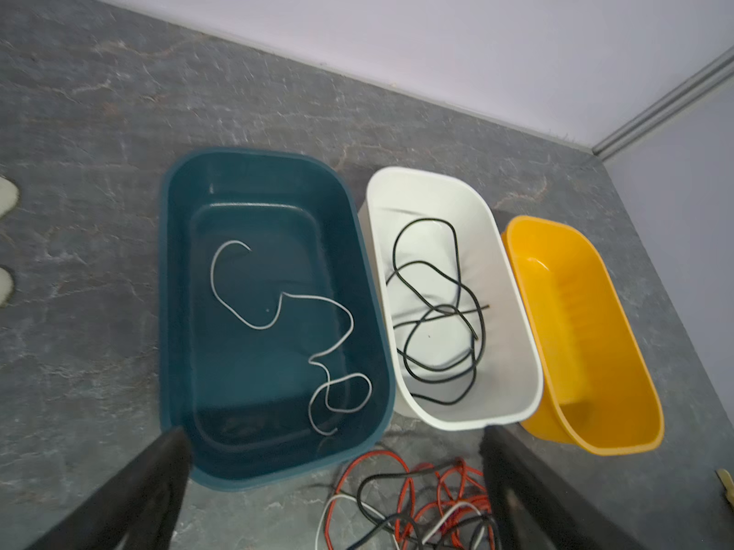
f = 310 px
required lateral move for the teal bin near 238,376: Left
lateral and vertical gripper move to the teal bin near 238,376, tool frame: Left by 2.9 inches, down by 4.1 inches
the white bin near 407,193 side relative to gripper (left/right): Right
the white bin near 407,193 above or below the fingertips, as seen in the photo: Above
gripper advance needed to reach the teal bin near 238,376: 5.4 inches
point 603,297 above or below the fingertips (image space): Above
